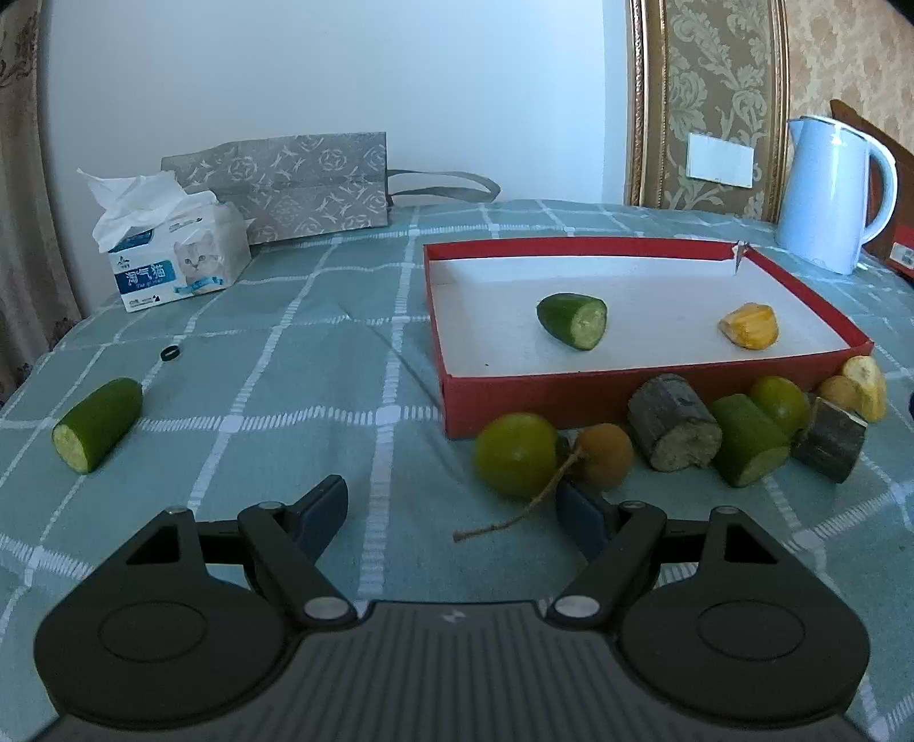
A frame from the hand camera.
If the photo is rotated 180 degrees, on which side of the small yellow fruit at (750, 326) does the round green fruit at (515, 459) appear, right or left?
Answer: Right.
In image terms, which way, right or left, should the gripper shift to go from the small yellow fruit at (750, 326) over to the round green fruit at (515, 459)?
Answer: Left.
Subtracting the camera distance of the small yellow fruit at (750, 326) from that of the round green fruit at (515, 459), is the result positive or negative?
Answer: Negative.
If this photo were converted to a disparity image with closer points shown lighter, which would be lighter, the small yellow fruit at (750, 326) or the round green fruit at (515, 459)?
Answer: The round green fruit.
